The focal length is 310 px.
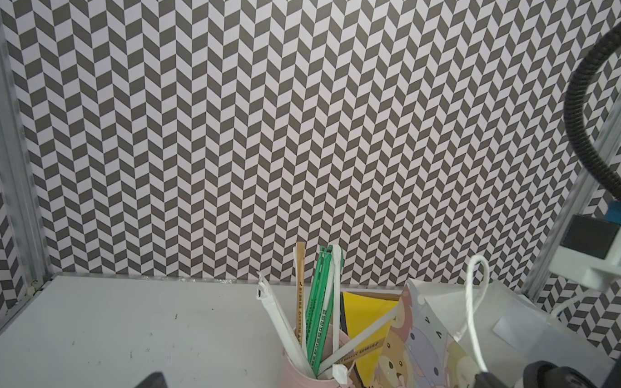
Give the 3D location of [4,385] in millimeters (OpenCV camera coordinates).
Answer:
(-412, 240, 395)

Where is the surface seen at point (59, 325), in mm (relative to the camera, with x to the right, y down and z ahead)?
(-411, 204, 487)

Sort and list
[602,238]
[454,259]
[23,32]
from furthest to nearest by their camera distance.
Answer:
[454,259] → [23,32] → [602,238]

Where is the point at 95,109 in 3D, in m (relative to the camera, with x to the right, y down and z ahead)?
(-0.373, -0.134, 0.539)

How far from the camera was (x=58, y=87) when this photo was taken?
1.708ft

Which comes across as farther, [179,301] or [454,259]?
[454,259]

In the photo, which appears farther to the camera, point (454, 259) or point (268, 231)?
point (454, 259)

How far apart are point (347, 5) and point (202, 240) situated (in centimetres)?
50.5

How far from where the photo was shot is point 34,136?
537mm

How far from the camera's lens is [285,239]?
0.67 m

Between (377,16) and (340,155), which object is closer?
(377,16)

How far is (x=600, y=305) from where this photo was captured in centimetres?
70.8

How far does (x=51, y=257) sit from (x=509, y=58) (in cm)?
99.0

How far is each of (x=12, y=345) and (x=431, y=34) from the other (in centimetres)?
84.1

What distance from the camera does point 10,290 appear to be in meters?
0.54

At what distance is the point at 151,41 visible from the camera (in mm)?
519

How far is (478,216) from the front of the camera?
73.1cm

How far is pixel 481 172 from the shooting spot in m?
0.69

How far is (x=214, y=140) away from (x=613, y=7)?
0.81m

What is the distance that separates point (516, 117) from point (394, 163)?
0.915 feet

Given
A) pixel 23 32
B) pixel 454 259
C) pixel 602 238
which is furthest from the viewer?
pixel 454 259

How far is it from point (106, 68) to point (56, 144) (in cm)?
16.0

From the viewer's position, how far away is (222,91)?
0.56 m
